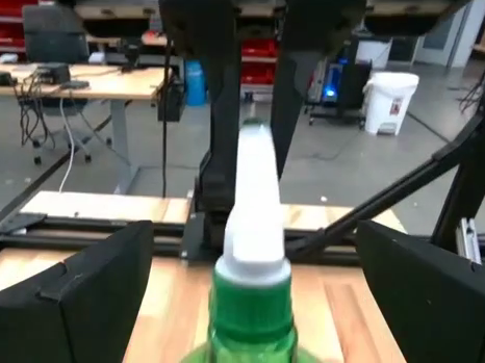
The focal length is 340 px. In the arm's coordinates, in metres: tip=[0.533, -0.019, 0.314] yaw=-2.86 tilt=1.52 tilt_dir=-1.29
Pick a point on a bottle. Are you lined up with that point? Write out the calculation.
Bottle: pixel (251, 337)
Spot straight below the gripper: (258, 238)
Error right in the picture ≈ -0.001 m
Error up in the picture ≈ -0.013 m
Picture right, in the arm's axes = (cos(yaw), sin(yaw)) = (cos(-2.86), sin(-2.86)) = (-0.961, -0.278)
Picture up, in the arm's axes = (-sin(yaw), cos(yaw)) = (0.278, -0.961)
Move = error right × picture right + error up × picture up = -0.001 × (-0.961, -0.278) + (-0.013) × (0.278, -0.961) = (-0.003, 0.013) m
New position = tip + move = (0.533, -0.019) + (-0.003, 0.013) = (0.530, -0.006) m
Length of the move = √((-0.003)² + 0.013²) = 0.013 m
Lined up (within 0.02 m)? 0.013 < 0.02, so yes
